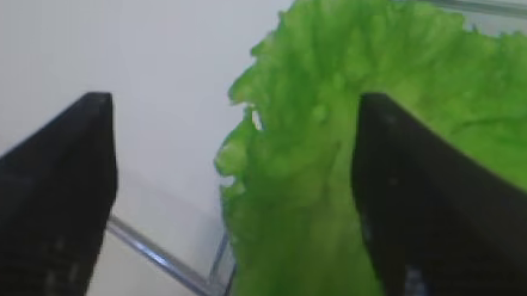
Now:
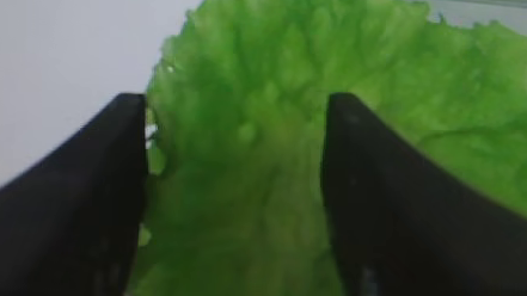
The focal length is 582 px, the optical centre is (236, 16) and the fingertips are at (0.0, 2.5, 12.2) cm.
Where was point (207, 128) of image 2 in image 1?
[292, 106]
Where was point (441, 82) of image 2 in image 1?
[472, 80]
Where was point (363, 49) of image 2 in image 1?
[410, 50]
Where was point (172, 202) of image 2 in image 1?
[266, 161]
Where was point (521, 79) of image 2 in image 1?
out of view
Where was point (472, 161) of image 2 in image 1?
[496, 145]
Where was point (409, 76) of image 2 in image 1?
[446, 74]
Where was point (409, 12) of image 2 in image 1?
[448, 22]
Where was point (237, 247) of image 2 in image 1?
[309, 203]
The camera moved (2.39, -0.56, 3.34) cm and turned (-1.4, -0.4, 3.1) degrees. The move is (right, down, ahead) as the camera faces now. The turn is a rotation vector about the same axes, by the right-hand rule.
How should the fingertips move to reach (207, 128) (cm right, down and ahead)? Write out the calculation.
In image 1: (292, 106)
Lens distortion: small
With the camera's turn undone = (292, 106) rotated by (1.4, 0.4, -3.1) degrees = (300, 88)
Parallax in x = 300 − 207 = 93 px
Pixels from centre = 300 − 236 = 64 px
Depth = (focal length × move right − pixels from centre × move ahead) / parallax = (582 × 2.39 − 64 × 3.34) / 93 = (1390.98 − 213.76) / 93 = 1177.22 / 93 = 12.7 cm
Right of the camera = (x − centre x) × depth / focal length = (207 − 236) × 12.7 / 582 = -0.6 cm
Down from the camera = (y − centre y) × depth / focal length = (128 − 16) × 12.7 / 582 = 2.4 cm
From the fingertips = (right, down, depth) − fingertips = (-0.6, 2.4, 12.7) − (0.0, 2.5, 12.2) = (-0.6, -0.1, 0.5) cm
Between the fingers? yes
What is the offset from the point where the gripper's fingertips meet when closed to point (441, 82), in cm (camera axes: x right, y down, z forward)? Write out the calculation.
In image 1: (472, 80)
Lens distortion: small
With the camera's turn undone = (472, 80) rotated by (1.4, 0.4, -3.1) degrees = (479, 53)
Parallax in x = 479 − 441 = 38 px
Pixels from centre = 479 − 236 = 243 px
Depth = (focal length × move right − pixels from centre × move ahead) / parallax = (582 × 2.39 − 243 × 3.34) / 38 = (1390.98 − 811.62) / 38 = 579.36 / 38 = 15.2 cm
Right of the camera = (x − centre x) × depth / focal length = (441 − 236) × 15.2 / 582 = 5.4 cm
Down from the camera = (y − centre y) × depth / focal length = (82 − 16) × 15.2 / 582 = 1.7 cm
From the fingertips = (right, down, depth) − fingertips = (5.4, 1.7, 15.2) − (0.0, 2.5, 12.2) = (5.4, -0.8, 3.0) cm
Between the fingers? no
